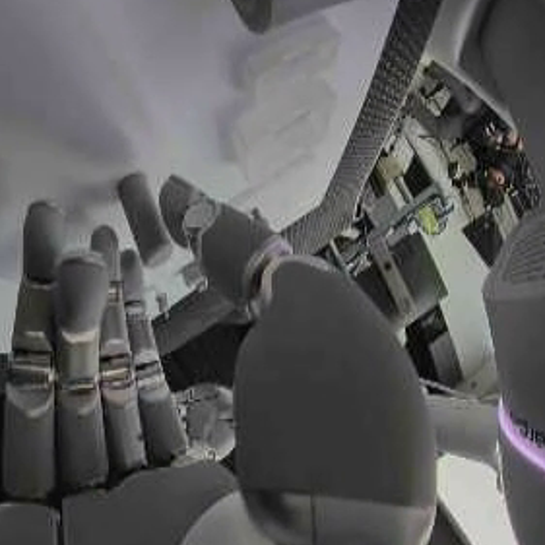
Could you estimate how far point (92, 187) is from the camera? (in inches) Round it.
roughly 4 in
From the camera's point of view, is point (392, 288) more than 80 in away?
no
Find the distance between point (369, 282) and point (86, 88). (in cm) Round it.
roughly 139 cm
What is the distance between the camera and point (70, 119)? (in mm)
roughly 73 mm
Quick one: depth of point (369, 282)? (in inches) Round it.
roughly 53 in
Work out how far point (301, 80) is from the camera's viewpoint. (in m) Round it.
roughly 0.14 m
